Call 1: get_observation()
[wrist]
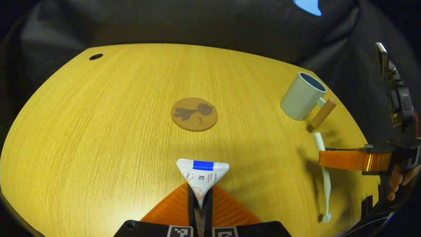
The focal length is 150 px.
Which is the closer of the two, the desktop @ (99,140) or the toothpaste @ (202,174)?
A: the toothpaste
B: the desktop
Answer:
A
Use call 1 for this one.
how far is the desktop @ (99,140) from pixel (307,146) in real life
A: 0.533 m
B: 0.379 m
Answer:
B
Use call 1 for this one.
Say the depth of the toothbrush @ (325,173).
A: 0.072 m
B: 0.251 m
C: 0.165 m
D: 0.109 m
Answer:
C
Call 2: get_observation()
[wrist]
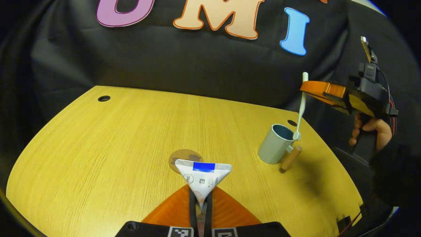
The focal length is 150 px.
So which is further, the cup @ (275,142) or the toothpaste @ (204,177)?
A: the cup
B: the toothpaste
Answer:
A
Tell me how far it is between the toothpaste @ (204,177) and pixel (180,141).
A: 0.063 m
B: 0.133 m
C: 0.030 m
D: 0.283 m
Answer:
D
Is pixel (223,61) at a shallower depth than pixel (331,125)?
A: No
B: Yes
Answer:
B
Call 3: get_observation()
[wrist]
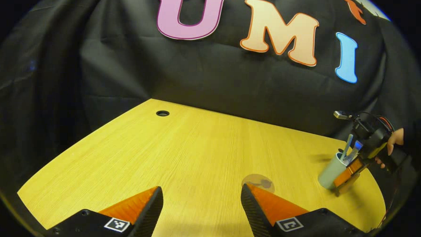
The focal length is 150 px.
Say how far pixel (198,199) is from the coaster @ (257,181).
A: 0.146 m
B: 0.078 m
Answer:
A
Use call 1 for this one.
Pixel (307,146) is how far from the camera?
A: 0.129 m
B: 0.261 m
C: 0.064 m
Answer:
B
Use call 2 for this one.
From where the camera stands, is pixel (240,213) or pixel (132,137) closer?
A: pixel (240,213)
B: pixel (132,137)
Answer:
A
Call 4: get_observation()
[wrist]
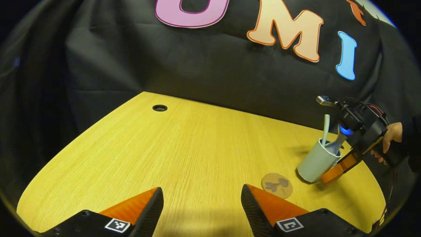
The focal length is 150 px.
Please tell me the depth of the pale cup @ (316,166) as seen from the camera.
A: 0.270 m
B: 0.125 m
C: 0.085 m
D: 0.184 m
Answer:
A
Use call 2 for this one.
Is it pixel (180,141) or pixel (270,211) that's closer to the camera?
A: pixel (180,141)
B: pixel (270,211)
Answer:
B
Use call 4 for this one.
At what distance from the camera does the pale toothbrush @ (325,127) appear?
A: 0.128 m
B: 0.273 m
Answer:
B
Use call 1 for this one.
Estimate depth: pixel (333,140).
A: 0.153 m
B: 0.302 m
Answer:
B
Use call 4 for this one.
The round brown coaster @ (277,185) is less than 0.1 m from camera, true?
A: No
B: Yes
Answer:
A
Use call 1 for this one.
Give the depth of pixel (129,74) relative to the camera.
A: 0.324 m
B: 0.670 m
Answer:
A
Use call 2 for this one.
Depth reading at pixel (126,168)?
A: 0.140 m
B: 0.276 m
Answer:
B
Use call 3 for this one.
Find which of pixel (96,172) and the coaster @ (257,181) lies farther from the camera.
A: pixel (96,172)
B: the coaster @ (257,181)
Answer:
B
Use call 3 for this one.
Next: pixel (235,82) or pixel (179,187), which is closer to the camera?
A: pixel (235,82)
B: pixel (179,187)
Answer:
B
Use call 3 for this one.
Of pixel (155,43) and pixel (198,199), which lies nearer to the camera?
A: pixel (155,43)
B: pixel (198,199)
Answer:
B
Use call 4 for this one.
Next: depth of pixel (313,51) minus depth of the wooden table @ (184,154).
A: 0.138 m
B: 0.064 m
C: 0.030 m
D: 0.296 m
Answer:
A
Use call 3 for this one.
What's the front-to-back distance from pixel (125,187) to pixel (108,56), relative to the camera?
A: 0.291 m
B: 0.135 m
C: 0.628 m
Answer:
A
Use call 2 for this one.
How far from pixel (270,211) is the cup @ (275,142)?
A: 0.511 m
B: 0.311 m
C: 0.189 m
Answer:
C
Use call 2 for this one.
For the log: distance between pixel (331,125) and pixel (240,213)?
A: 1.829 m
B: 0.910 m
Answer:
B
